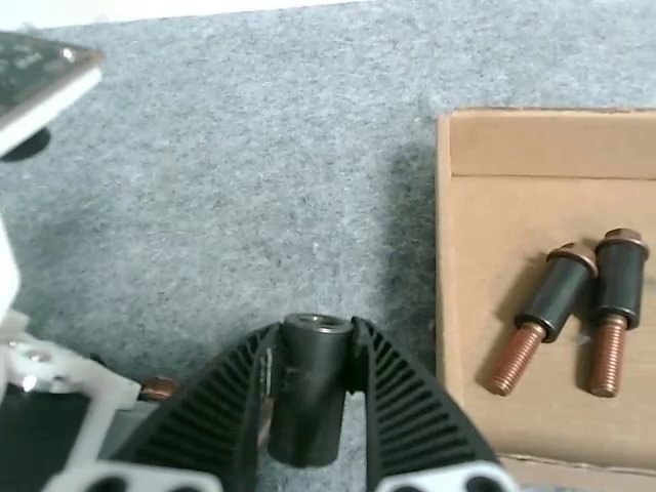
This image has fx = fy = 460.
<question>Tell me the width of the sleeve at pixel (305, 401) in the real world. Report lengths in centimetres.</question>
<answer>1.7 cm</answer>
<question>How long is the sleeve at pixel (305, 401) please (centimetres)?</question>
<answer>3.9 cm</answer>
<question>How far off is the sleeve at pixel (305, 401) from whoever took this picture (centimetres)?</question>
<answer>11.8 cm</answer>
